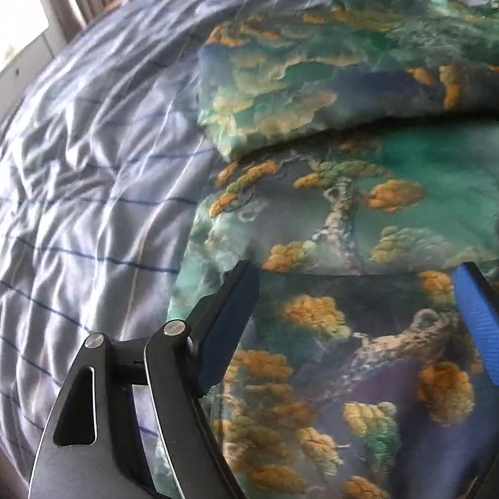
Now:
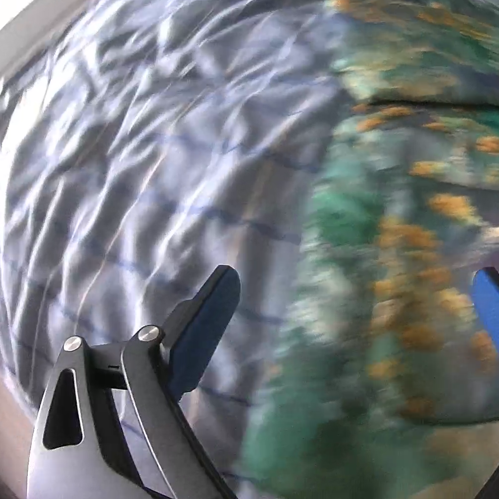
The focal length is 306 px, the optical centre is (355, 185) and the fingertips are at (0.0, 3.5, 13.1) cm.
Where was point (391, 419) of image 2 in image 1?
out of view
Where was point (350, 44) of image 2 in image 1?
[209, 86]
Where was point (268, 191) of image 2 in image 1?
[135, 305]
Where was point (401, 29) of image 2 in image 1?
[269, 43]
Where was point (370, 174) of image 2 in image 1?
[215, 280]
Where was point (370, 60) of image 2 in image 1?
[229, 100]
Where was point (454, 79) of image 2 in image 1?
[335, 94]
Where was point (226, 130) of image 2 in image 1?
[98, 239]
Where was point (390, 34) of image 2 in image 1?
[254, 55]
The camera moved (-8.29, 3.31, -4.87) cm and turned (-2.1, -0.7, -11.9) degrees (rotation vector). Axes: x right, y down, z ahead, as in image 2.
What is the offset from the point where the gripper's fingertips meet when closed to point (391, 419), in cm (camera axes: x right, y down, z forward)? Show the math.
Match in image 1: out of view, so can't triangulate
Depth ≈ 10.2 cm
Right of the camera ≈ 1.6 cm
Down from the camera ≈ 10.0 cm
Offset = (right, down, depth) - fingertips = (1.6, 10.0, 10.2) - (0.0, 3.5, 13.1) = (1.6, 6.5, -2.9) cm
Would closing now pinch that exact spot? no
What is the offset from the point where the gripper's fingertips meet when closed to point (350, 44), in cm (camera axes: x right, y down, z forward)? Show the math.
Match in image 1: (209, 86)
Lens distortion: too large to triangulate
Depth ≈ 24.7 cm
Right of the camera ≈ -0.5 cm
Down from the camera ≈ -12.3 cm
Offset = (right, down, depth) - fingertips = (-0.5, -12.3, 24.7) - (0.0, 3.5, 13.1) = (-0.5, -15.8, 11.6) cm
Would closing now pinch that exact spot? no
